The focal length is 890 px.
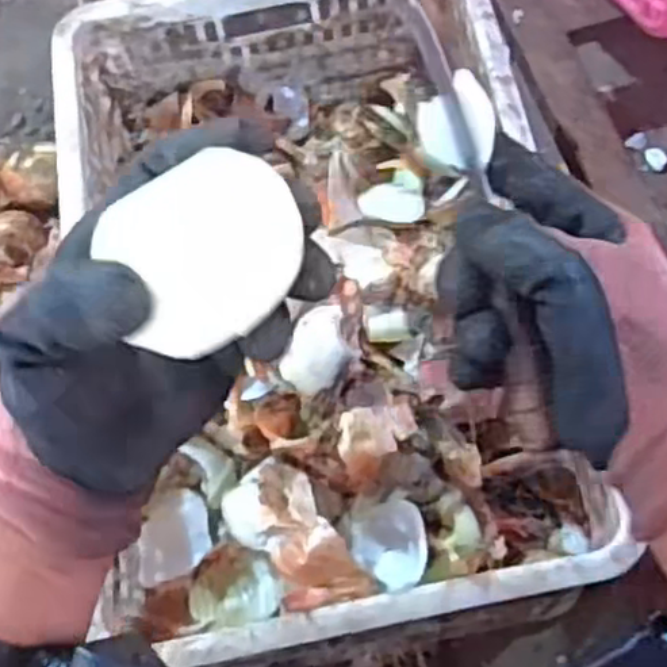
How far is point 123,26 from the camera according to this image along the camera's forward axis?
73.7 cm

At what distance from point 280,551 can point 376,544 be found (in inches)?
2.65

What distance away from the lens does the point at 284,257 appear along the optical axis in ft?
1.023

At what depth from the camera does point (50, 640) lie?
0.339 m

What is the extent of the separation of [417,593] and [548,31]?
603 millimetres

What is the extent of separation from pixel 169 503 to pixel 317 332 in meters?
0.185

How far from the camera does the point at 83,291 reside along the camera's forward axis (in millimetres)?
275

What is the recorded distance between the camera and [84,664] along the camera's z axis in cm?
32.4

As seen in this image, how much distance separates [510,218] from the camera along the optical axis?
35.9cm

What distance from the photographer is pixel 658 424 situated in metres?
0.313

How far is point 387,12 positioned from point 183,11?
18.2cm

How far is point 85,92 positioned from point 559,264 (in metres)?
0.554

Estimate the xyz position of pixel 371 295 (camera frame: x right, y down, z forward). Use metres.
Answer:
(0.027, -0.028, 0.639)

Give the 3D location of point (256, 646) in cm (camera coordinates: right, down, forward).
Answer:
(-4.6, 18.6, 54.4)

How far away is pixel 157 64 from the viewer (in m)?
0.803

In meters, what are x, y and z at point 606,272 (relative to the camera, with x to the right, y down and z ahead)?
(0.098, -0.022, 0.322)

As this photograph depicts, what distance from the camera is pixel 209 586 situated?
0.635m

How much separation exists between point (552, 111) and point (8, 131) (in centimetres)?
61.9
